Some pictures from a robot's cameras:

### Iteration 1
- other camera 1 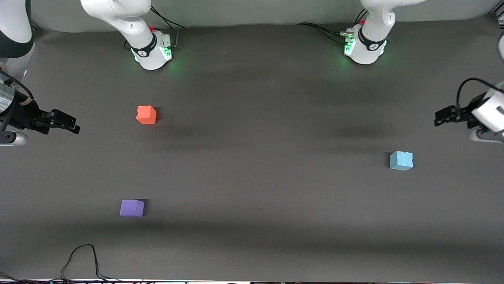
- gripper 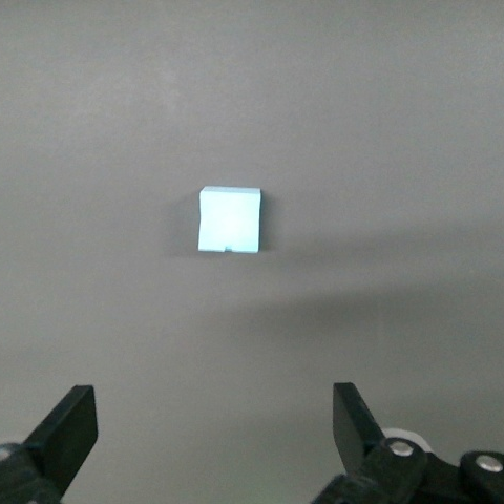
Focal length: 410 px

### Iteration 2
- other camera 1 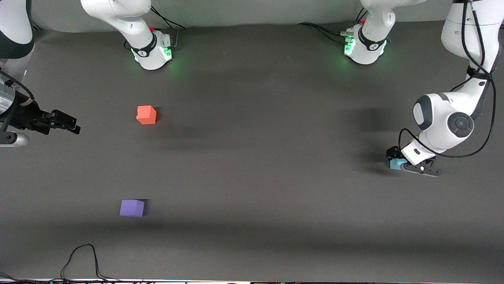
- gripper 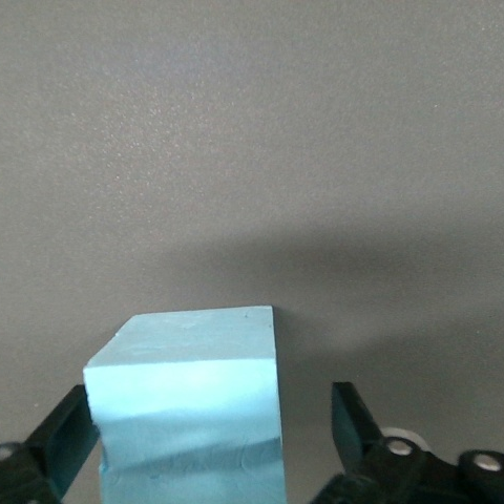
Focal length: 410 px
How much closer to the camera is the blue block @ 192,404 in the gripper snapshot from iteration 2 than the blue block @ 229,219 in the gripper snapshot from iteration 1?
275 mm
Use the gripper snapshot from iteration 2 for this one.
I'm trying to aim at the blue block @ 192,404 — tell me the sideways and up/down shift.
left 4 mm and up 22 mm
